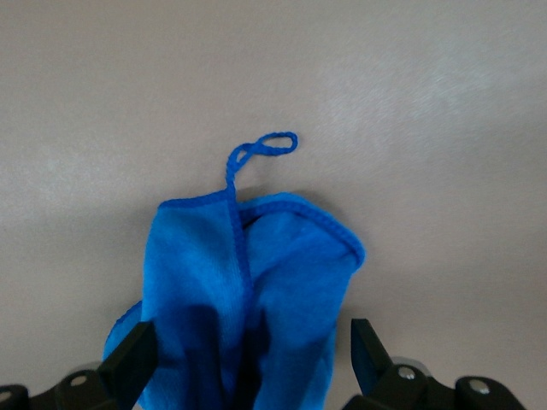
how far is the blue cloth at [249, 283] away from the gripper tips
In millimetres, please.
33 mm
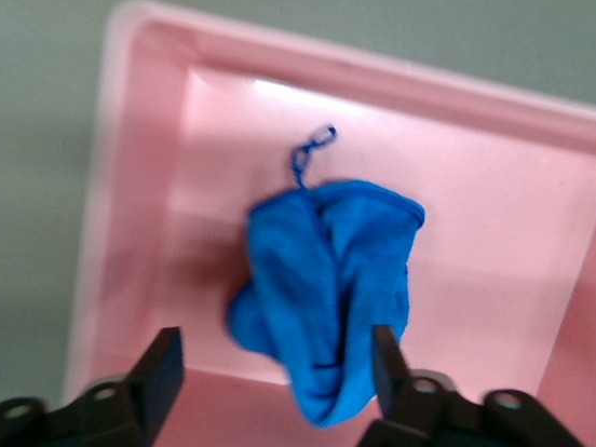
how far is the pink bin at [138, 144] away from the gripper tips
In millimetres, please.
120 mm
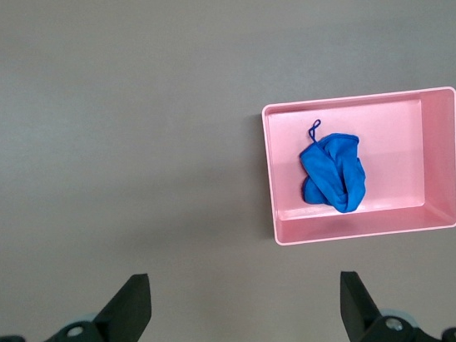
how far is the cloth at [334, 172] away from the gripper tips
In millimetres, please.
449 mm
